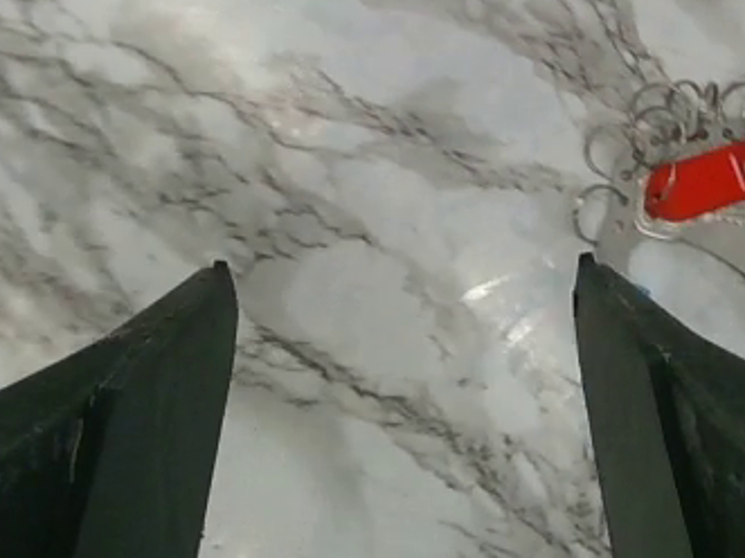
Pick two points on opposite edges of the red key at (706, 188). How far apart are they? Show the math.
True span: about 2.1 cm
Endpoints: (697, 155), (713, 209)
Apparent span = sqrt((713 - 697)^2 + (209 - 155)^2) = 56 px
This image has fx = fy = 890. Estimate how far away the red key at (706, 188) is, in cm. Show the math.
Depth = focal length * true span / apparent span = 890 * 2.1 / 56 = 33.4 cm
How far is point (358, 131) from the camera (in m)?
0.338
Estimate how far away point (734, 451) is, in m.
0.074
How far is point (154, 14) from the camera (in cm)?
33.8
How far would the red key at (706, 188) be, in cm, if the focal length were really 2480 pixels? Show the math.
Depth = focal length * true span / apparent span = 2480 * 2.1 / 56 = 93.0 cm
